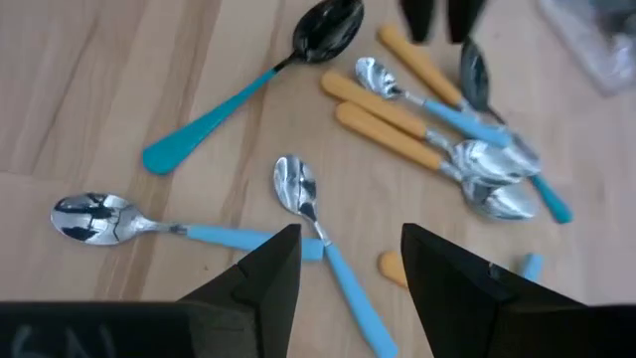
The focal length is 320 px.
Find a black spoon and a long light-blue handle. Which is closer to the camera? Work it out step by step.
Black spoon: pixel (328, 26), depth: about 24.7 cm
Long light-blue handle: pixel (475, 129), depth: about 28.5 cm
Comparison: 24.7 < 28.5
Answer: black spoon
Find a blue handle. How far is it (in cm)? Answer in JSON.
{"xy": [243, 240], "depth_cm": 20.4}
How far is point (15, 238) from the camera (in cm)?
17.2
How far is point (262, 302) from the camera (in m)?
0.061
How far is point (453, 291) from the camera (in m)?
0.072
